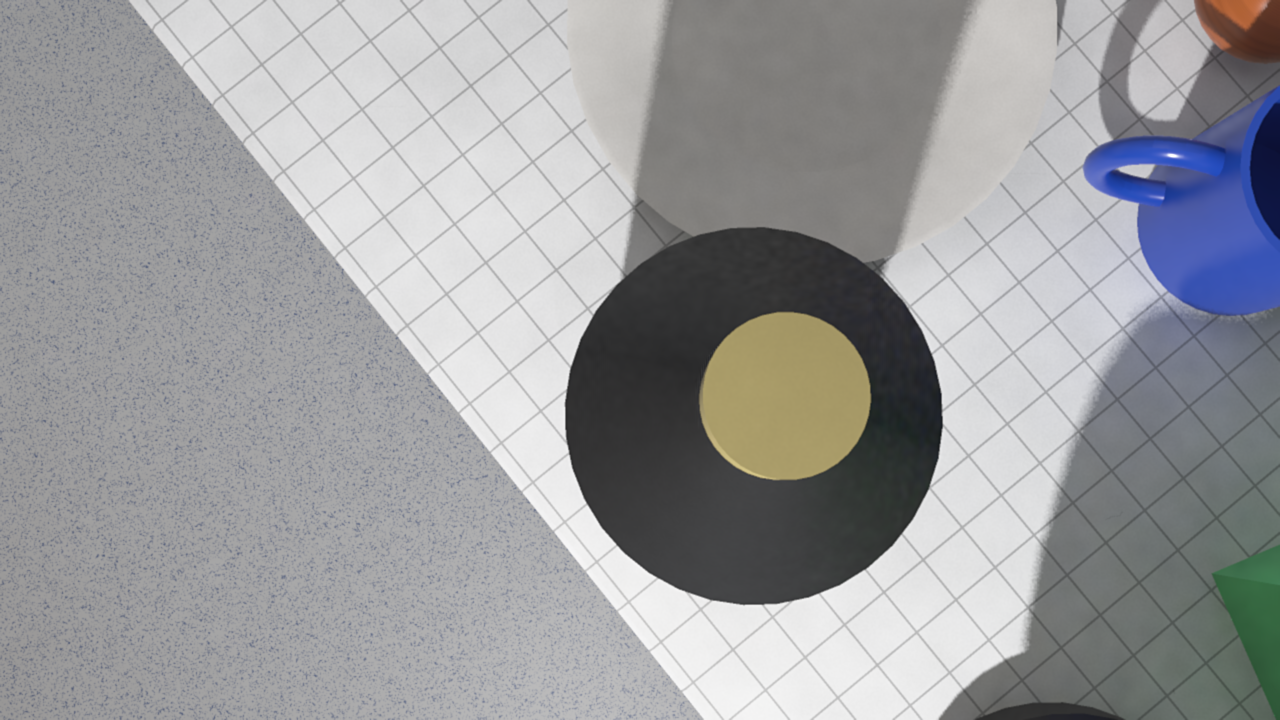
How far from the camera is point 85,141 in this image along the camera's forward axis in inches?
59.60

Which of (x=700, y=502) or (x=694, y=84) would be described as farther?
(x=694, y=84)

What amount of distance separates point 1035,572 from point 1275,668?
0.300 feet

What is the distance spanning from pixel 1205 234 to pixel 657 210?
0.647ft

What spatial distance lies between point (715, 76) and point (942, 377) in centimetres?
14.9

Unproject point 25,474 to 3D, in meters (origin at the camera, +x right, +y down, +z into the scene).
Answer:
(-0.624, 0.116, 1.487)

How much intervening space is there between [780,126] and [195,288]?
41.59 inches

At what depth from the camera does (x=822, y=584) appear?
1.091ft

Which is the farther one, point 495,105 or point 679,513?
point 495,105

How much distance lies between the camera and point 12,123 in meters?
1.515

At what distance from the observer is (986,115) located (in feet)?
1.859

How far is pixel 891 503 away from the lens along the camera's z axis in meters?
0.322

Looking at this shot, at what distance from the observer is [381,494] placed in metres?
1.484

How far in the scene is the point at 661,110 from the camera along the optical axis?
22.55 inches

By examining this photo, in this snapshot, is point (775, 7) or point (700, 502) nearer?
point (700, 502)

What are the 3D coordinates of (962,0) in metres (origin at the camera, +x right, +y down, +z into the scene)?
(0.127, -0.142, 0.577)

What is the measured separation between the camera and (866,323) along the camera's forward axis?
312mm
